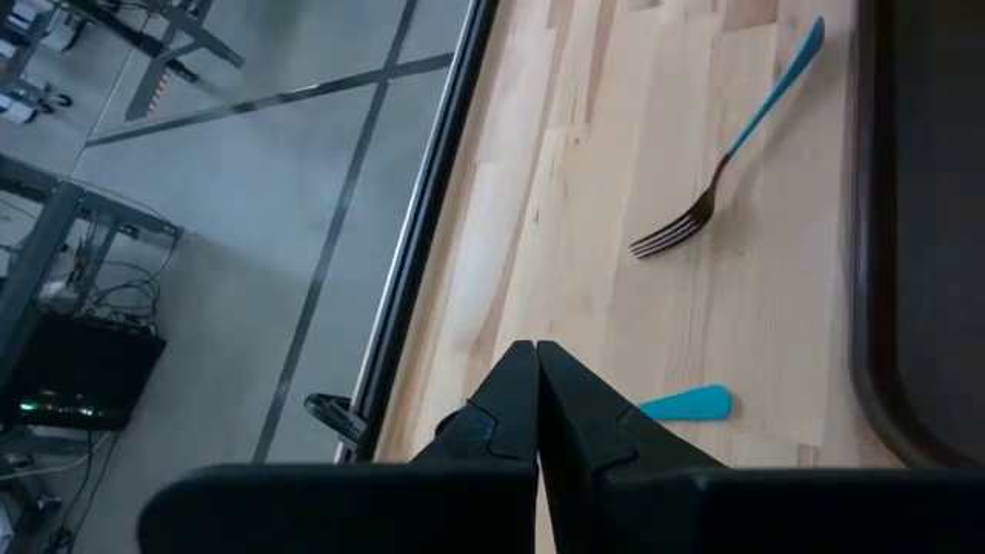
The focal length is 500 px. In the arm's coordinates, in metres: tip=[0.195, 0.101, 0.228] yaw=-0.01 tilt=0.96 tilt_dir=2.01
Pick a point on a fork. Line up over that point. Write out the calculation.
Fork: pixel (724, 154)
Where the gripper would land: (731, 473)
Offset right in the image ≈ 0.040 m
Offset up in the image ≈ 0.209 m
Image right, in the arm's axes = (cos(yaw), sin(yaw)) = (cos(-0.01), sin(-0.01)) = (1.000, -0.010)
Image up, in the arm's axes = (-sin(yaw), cos(yaw)) = (0.010, 1.000)
Move = offset right · image right + offset up · image up = 0.040 · (1.000, -0.010) + 0.209 · (0.010, 1.000) = (0.042, 0.209) m
New position = tip + move = (0.195, 0.101) + (0.042, 0.209) = (0.237, 0.310) m
Length of the move = √(0.042² + 0.209²) = 0.213 m
Lined up already (within 0.02 m)? 0.213 ≥ 0.02, so no
